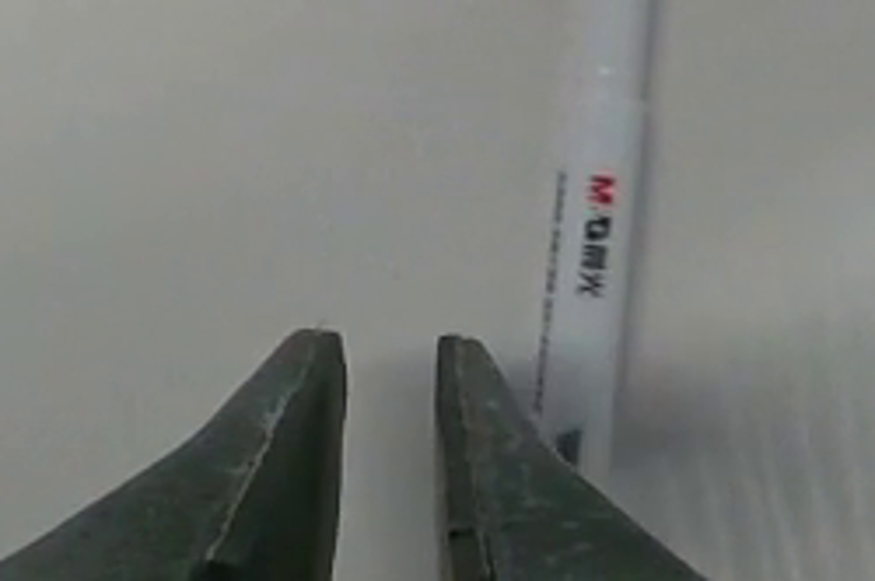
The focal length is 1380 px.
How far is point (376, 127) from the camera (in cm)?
17.1
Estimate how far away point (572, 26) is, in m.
0.171
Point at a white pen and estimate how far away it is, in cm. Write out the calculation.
Location: (603, 99)
Endpoints: (560, 134), (643, 143)
Span in the image = √((643 − 560)² + (143 − 134)²) = 83 px
True span ≈ 1.0 cm
Distance = focal length × true span / span in the image = 1380 × 1.0 / 83 = 16.6 cm
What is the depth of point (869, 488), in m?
0.182
